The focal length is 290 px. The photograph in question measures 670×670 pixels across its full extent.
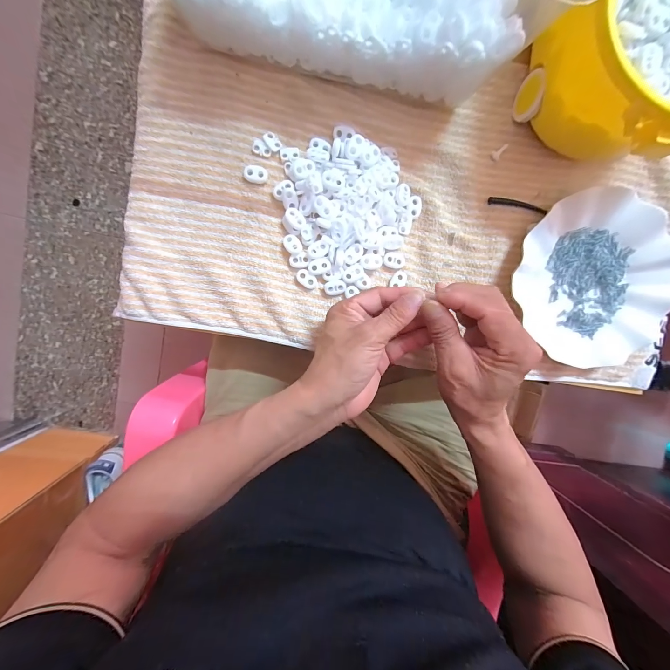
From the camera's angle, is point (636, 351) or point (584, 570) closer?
point (584, 570)

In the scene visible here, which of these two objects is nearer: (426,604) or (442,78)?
(426,604)

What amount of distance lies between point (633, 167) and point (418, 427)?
15.49 inches

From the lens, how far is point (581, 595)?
27.5cm

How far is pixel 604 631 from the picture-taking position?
264 mm

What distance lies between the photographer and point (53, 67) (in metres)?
0.70

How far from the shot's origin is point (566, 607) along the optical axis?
0.879 feet

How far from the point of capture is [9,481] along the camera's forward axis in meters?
0.52

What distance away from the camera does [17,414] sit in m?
0.73

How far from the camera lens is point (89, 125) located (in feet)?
2.39

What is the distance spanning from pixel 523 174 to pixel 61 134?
1.02 metres

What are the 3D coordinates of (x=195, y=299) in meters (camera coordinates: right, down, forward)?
(-0.140, -0.035, 0.294)

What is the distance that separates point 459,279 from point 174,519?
350mm

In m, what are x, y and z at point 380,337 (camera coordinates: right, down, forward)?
(0.037, 0.002, 0.237)

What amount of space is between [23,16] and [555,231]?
4.732 ft

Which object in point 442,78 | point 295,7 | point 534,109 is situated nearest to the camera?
point 295,7

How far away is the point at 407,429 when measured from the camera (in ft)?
1.38

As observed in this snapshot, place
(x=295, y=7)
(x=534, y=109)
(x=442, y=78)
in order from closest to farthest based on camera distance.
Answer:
(x=295, y=7) → (x=442, y=78) → (x=534, y=109)

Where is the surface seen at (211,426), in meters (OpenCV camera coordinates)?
(-0.108, 0.080, 0.255)

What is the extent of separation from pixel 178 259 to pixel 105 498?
0.717 feet

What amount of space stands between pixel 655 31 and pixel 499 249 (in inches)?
7.34

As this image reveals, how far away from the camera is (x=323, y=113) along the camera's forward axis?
290mm
